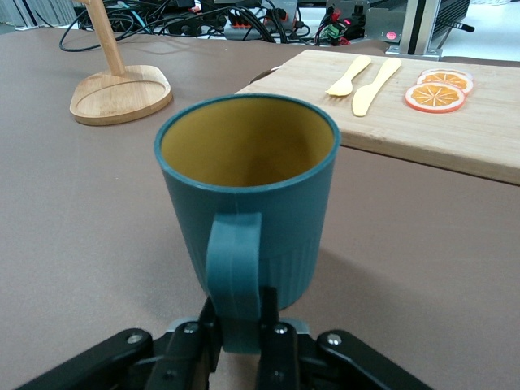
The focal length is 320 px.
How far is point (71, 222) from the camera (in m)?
0.252
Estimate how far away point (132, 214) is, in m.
0.253
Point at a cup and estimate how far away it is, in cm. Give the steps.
Position in the image: (246, 160)
Opposite edges: (231, 95), (299, 297)
Span in pixels = √((299 - 231)² + (297 - 95)²) = 213 px
Real span ≈ 11.6 cm
Depth = focal length × real span / span in pixels = 320 × 11.6 / 213 = 17.4 cm
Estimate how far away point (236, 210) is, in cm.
11.8
